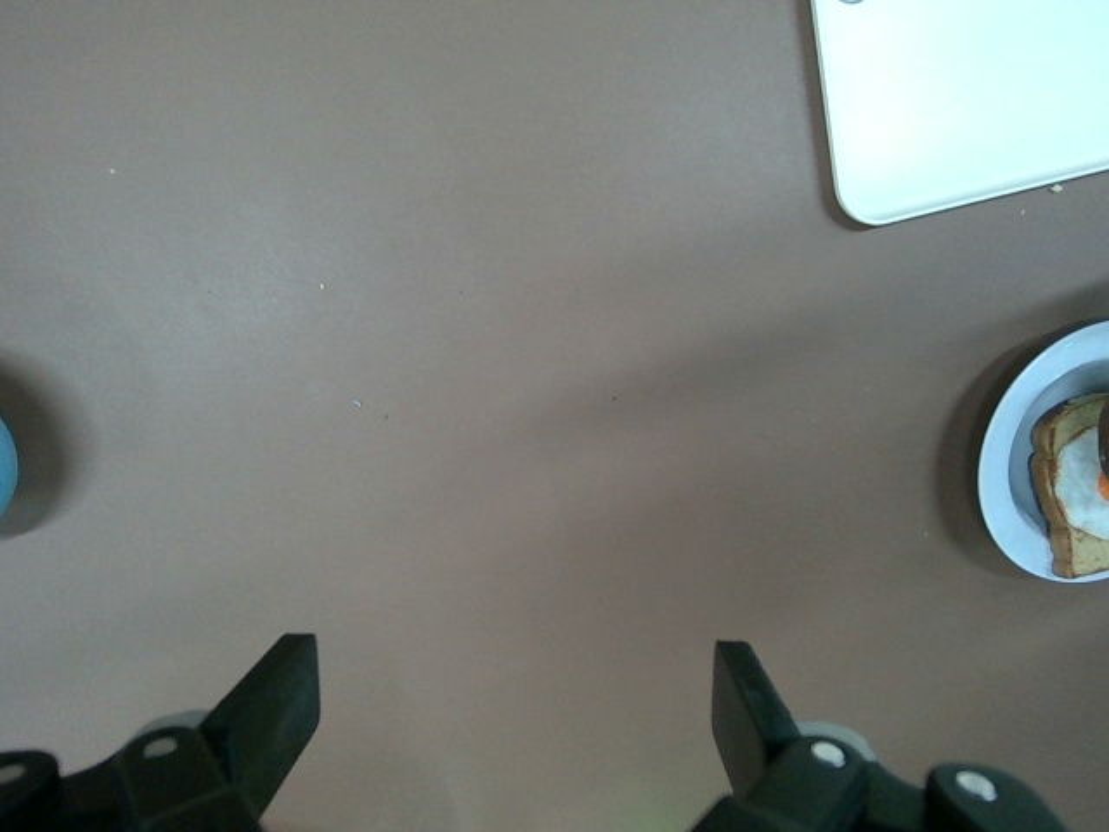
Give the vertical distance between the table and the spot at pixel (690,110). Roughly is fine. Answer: 0 inches
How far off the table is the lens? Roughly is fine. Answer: 20 inches
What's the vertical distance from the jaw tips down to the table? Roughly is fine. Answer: 14 inches
